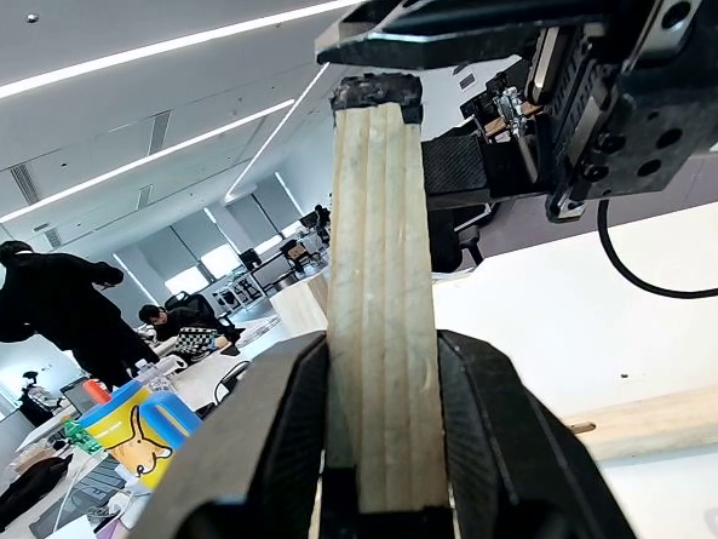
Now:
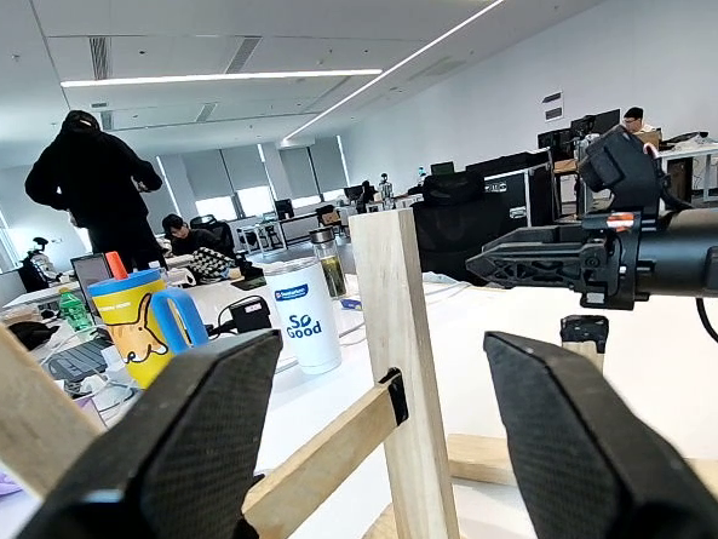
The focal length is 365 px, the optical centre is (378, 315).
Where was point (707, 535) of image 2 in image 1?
on the gripper
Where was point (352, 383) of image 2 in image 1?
hidden
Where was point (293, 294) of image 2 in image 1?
hidden
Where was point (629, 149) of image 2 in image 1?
moved
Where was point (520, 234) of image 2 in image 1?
moved
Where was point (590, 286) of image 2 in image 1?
moved
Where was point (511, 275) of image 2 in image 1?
moved
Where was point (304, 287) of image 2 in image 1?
hidden
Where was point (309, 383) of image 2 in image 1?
hidden
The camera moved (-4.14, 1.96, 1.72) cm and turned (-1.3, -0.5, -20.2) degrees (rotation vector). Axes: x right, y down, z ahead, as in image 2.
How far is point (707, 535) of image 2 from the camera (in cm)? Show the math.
Same point in image 1: it moves with the camera, so can't triangulate
Estimated depth ≈ 4.3 cm
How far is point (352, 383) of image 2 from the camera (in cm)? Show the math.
Same point in image 1: hidden, so can't triangulate
Estimated depth ≈ 51.2 cm
